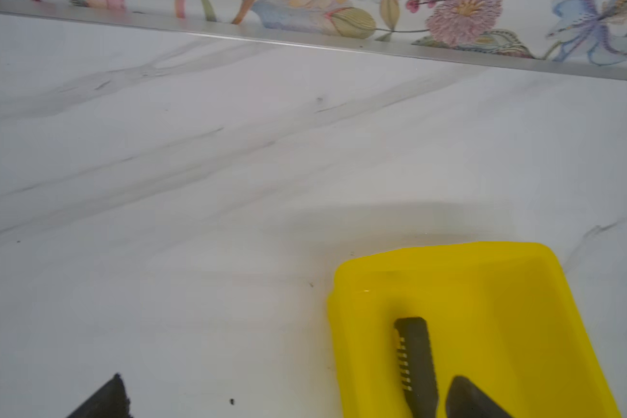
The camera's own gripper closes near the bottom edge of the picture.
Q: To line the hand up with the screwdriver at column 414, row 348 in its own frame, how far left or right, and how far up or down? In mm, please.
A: Move the gripper 101 mm to the right and 118 mm down.
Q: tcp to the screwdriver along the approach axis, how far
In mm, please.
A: Around 123 mm to go.
